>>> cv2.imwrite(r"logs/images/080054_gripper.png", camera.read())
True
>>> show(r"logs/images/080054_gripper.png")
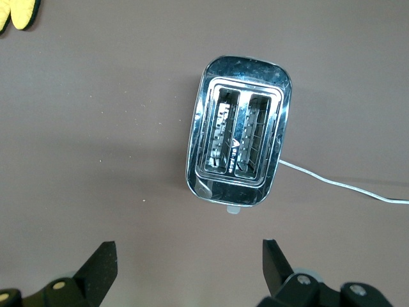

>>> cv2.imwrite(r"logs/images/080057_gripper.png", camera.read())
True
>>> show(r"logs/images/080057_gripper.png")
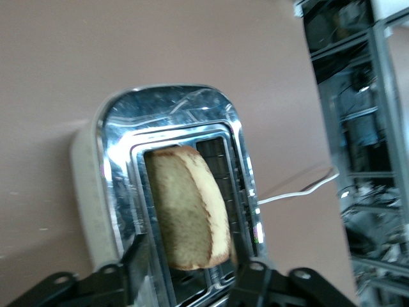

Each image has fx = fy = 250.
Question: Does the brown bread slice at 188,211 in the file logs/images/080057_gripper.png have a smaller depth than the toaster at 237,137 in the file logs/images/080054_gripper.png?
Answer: yes

